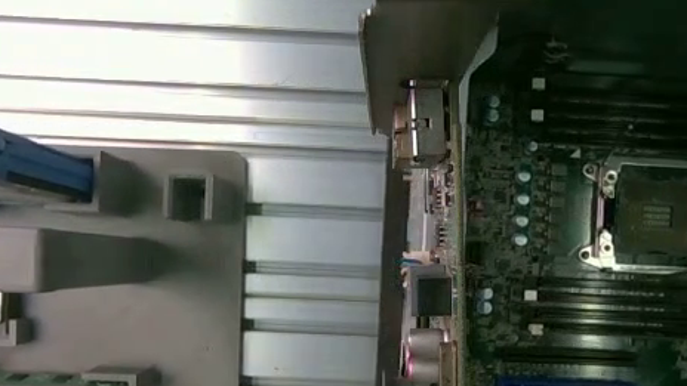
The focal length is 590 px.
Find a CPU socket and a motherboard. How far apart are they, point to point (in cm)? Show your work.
CPU socket: pixel (653, 216), depth ≈ 38.0 cm
Motherboard: pixel (667, 247), depth ≈ 38.1 cm
Difference in the image plane ≈ 2.2 cm
Depth difference = 38.1 - 38.0 = 0.1 cm
Distance = sqrt(difference in the image plane^2 + depth difference^2) = sqrt(2.2^2 + 0.1^2) = 2.2 cm
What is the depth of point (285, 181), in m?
0.396
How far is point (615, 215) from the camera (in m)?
0.379
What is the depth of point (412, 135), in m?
0.132
